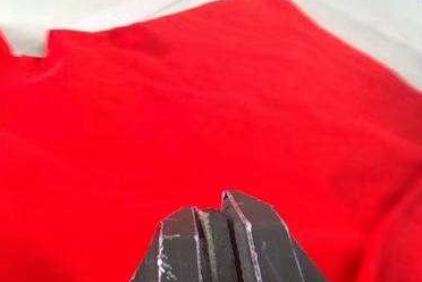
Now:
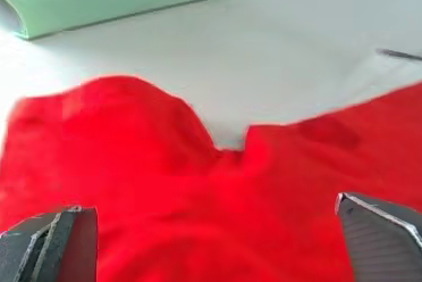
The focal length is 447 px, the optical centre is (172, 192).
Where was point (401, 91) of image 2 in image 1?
[211, 4]
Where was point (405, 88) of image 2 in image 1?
[216, 1]
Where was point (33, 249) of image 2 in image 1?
on the gripper
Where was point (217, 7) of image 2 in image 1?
out of view
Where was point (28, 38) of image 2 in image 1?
out of view
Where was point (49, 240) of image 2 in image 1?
on the gripper
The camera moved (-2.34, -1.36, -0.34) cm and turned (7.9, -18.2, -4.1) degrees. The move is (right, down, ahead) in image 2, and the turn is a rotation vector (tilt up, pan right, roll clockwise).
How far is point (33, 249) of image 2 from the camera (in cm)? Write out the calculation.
Match in image 1: it moves with the camera, so can't triangulate
Depth by eye ≈ 7.0 cm
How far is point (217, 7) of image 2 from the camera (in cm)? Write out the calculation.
Match in image 1: out of view, so can't triangulate
Depth by eye ≈ 38.0 cm
